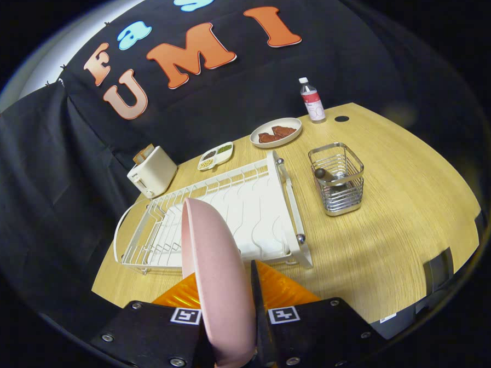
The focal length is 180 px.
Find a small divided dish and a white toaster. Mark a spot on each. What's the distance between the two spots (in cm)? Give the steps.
Small divided dish: at (216, 155), depth ~ 68.5 cm
White toaster: at (151, 172), depth ~ 62.6 cm
Difference across the image ~ 25.4 cm
Depth difference = 68.5 - 62.6 = 5.9 cm
Distance = sqrt(difference across the image**2 + depth difference**2) = sqrt(25.4**2 + 5.9**2) = 26.1 cm
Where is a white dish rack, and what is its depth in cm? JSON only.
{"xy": [256, 208], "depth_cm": 36.9}
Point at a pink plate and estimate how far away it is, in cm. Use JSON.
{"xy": [214, 269], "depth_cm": 8.8}
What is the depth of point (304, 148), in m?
0.467
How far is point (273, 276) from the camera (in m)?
0.107
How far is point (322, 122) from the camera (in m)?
0.530
